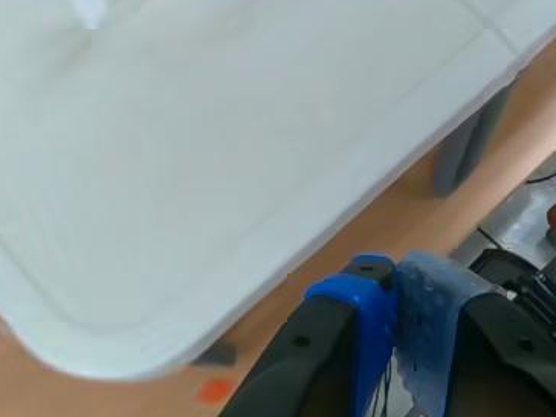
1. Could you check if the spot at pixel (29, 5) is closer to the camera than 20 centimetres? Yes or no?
no
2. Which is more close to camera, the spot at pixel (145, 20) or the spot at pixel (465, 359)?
the spot at pixel (465, 359)
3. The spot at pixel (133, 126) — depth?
31.4 centimetres
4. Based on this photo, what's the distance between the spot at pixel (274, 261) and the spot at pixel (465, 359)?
19.0 centimetres
